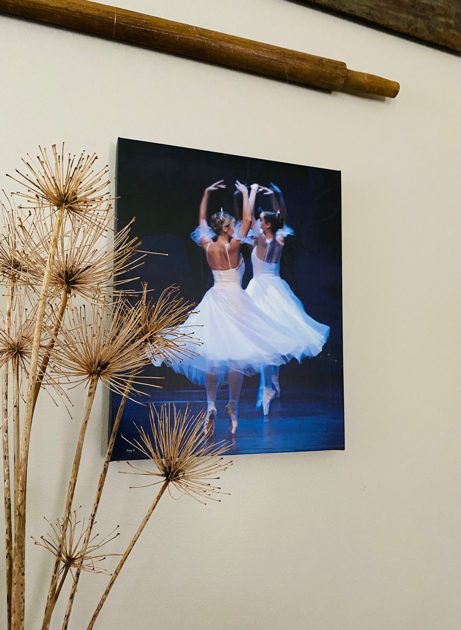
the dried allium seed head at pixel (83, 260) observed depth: 94 cm
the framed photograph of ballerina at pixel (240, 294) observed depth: 118 cm
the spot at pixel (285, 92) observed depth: 128 cm
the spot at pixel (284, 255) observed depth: 122 cm
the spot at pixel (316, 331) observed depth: 122 cm
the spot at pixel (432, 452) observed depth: 133 cm
